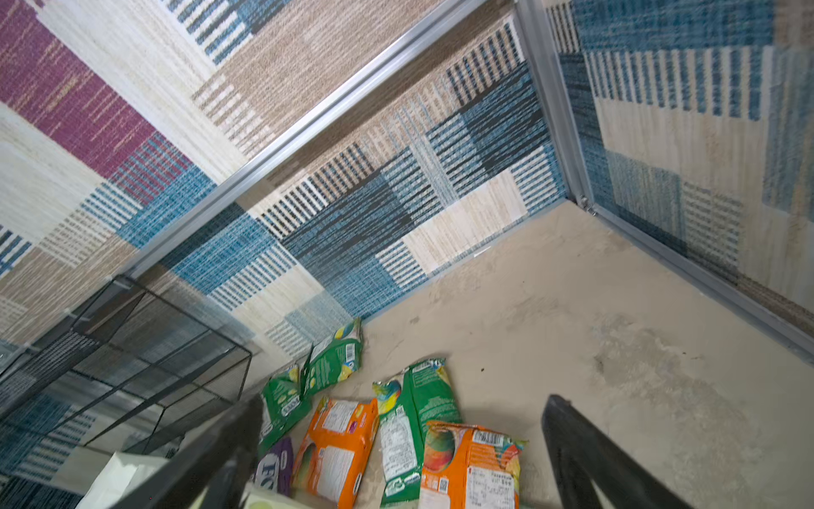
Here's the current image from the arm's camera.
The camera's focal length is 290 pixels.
(1) what sideways move puts the gripper in line with the orange packet near <337, 442>? A rough figure will do. Reply in plain English.
Solution: From here, 10 cm to the left.
(2) Along the gripper's pointing direction, would the orange packet near <337, 442> lie beyond a 10 cm advance?
Solution: yes
